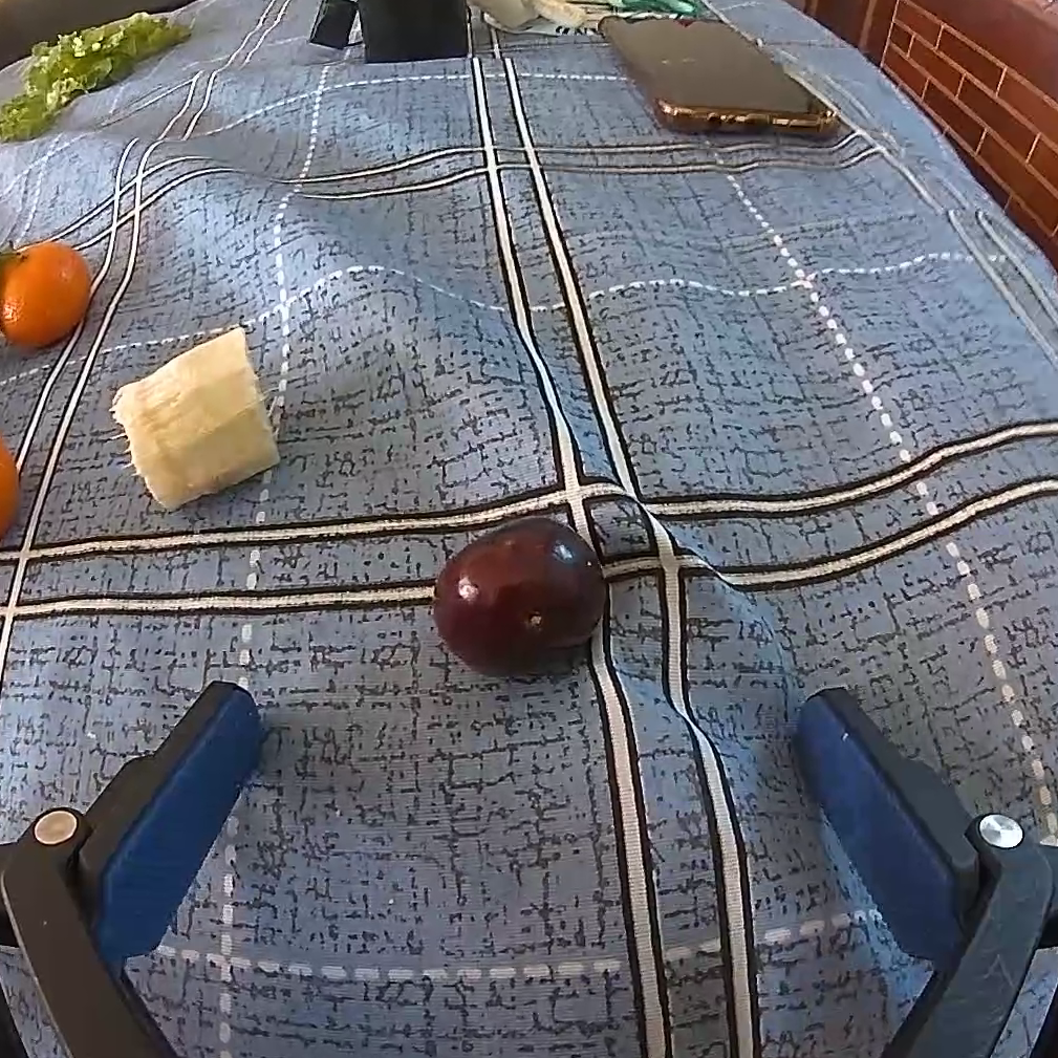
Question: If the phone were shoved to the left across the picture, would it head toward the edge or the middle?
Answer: the middle

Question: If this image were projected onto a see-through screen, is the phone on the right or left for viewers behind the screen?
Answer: left

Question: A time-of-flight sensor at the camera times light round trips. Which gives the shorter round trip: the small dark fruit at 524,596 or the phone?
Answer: the small dark fruit

